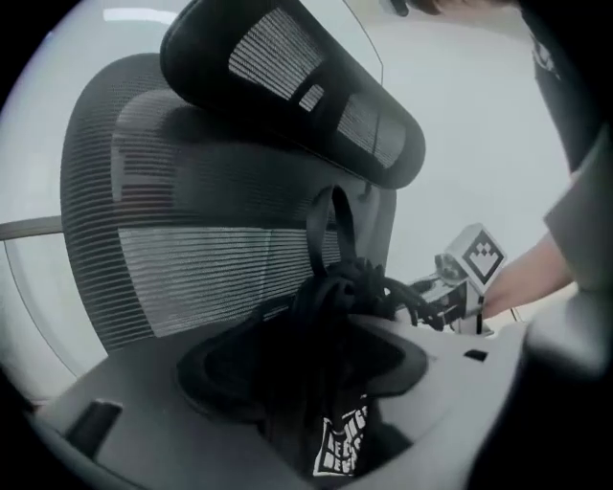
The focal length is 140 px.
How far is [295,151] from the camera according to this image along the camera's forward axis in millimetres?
160

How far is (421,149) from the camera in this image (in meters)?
0.19

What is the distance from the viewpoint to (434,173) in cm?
37.9

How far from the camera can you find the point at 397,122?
182 mm

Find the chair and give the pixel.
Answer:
[183,268]

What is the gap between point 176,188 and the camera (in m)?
0.11

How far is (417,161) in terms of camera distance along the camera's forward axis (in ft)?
0.68

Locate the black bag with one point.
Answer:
[321,382]
